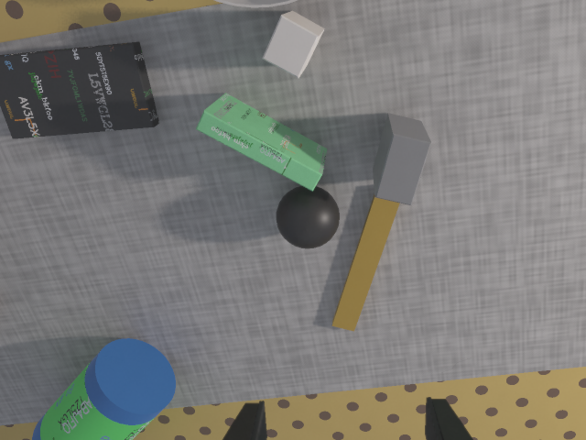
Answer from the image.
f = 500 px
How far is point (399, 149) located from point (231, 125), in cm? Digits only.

10

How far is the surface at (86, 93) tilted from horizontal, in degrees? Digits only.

0

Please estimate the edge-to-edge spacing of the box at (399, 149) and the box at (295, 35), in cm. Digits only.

6

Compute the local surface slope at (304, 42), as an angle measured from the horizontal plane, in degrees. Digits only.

0

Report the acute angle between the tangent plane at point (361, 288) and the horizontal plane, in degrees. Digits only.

0

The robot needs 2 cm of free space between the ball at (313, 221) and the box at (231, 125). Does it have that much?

nope

